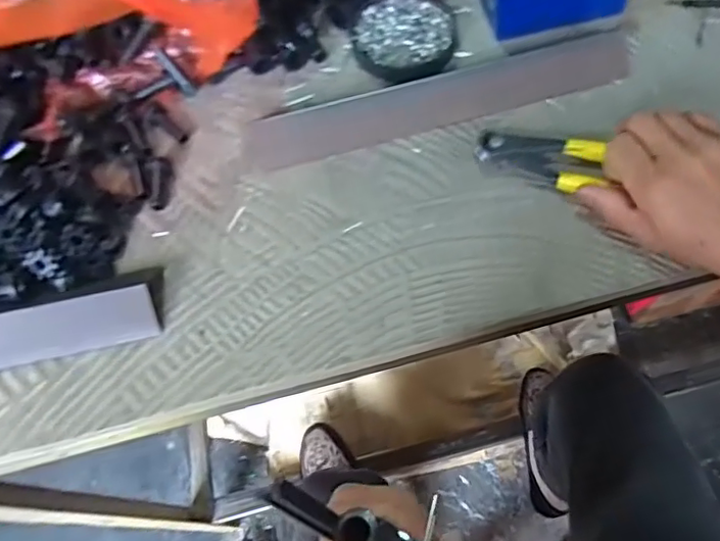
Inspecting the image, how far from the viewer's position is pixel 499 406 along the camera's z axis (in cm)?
105.8

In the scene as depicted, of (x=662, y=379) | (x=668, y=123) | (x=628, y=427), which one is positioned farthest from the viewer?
(x=662, y=379)

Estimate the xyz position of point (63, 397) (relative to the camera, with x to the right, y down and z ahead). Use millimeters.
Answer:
(-180, 79, 385)

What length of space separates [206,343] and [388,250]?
0.130 m

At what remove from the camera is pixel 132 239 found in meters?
0.427

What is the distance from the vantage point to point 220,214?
1.410 ft

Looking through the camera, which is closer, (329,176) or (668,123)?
(668,123)

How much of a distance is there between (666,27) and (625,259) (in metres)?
0.222

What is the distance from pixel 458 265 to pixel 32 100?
1.108 ft

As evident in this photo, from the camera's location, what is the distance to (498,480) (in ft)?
3.459

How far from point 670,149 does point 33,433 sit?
41.9 centimetres

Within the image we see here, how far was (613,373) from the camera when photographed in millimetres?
529

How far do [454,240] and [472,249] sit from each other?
0.013 m

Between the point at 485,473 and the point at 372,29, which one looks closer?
the point at 372,29

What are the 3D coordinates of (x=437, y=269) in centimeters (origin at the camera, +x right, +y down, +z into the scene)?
(5.3, 0.0, 38.6)

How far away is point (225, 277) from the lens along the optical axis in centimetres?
40.5

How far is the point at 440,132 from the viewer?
17.23 inches

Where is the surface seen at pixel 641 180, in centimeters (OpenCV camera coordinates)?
(17.0, -5.4, 33.7)

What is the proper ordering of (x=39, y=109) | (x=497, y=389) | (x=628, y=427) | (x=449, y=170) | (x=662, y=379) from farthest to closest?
(x=497, y=389)
(x=662, y=379)
(x=628, y=427)
(x=39, y=109)
(x=449, y=170)

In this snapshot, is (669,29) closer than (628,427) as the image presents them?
Yes

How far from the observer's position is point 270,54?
0.465m

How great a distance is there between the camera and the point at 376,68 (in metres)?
0.467

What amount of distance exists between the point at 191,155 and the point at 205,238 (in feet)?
0.240
